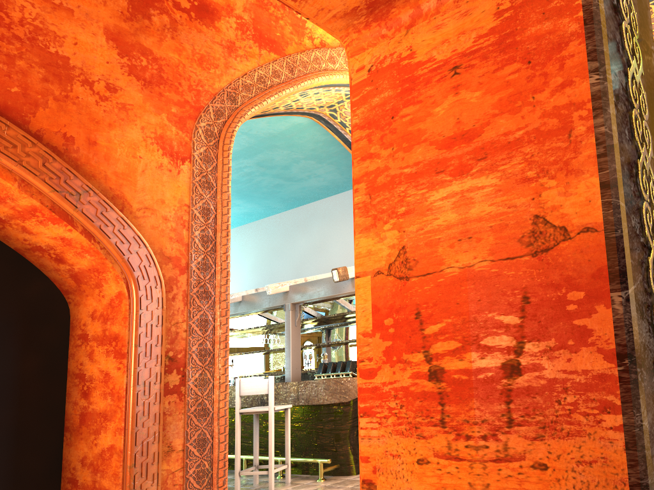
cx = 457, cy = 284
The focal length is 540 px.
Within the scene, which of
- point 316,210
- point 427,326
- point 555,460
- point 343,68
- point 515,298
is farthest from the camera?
point 316,210

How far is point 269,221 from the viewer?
10.6 meters

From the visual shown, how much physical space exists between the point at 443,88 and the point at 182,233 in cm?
262

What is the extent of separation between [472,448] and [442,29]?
1589mm

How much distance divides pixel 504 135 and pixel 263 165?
7005mm

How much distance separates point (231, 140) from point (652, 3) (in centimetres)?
371

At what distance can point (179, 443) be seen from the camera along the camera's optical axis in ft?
12.0

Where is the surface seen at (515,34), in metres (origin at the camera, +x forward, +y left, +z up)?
(1.94, -0.19, 0.89)

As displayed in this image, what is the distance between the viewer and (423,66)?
2164 millimetres

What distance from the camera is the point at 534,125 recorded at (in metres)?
1.86

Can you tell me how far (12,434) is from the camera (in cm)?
355

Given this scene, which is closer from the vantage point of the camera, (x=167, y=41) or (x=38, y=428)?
(x=38, y=428)

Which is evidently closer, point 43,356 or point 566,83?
point 566,83

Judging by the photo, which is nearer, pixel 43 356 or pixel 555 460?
pixel 555 460

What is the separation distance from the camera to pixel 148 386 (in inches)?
138

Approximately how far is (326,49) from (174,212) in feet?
7.71

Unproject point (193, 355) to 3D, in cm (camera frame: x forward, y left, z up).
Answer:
(378, 183, -50)

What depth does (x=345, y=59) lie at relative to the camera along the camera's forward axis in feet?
17.8

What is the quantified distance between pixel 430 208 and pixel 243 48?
3.40 meters

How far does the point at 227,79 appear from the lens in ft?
14.2

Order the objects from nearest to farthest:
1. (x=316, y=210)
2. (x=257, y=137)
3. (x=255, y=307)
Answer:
1. (x=257, y=137)
2. (x=255, y=307)
3. (x=316, y=210)

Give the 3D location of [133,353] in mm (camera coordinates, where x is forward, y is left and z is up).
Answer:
(3450, 2053, -443)

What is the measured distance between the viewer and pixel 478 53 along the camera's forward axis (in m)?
2.02
